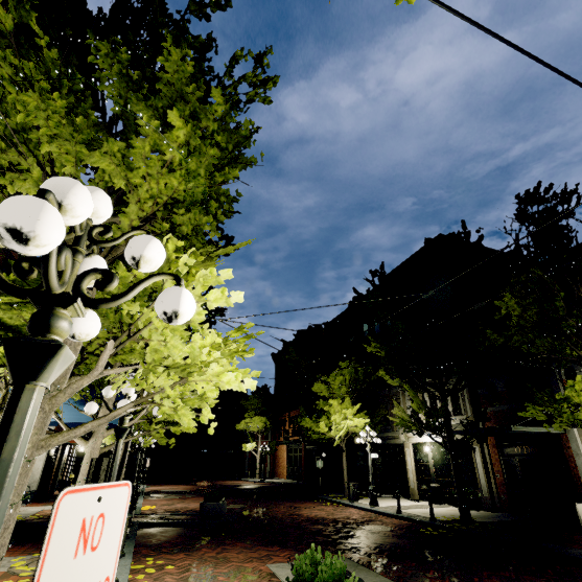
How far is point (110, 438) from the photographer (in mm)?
25440

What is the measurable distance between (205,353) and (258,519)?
12.8 m

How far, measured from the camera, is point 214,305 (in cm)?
362

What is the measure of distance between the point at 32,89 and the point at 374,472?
25.8 meters

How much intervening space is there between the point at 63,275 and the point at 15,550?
10.7m

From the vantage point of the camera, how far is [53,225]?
4.69ft

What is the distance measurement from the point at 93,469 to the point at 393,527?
14.2 m

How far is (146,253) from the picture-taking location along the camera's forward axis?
214 centimetres

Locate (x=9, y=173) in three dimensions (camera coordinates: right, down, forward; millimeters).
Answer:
(-3008, -1246, 3678)

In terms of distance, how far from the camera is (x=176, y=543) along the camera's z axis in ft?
30.8

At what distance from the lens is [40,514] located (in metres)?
13.4

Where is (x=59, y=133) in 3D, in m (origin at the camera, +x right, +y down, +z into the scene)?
(-2.56, -1.73, 3.80)

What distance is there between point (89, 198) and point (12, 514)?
3.54 m

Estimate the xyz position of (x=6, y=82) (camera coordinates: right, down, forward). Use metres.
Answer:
(-3.02, -2.22, 3.68)

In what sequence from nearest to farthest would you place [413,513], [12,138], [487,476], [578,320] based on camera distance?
1. [12,138]
2. [578,320]
3. [413,513]
4. [487,476]

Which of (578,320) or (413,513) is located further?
(413,513)

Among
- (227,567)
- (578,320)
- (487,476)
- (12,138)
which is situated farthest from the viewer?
(487,476)

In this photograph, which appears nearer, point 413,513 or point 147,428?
point 147,428

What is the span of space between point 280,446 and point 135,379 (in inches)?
1555

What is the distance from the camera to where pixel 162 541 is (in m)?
9.62

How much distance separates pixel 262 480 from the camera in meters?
34.5

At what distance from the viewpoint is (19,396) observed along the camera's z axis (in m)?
1.64
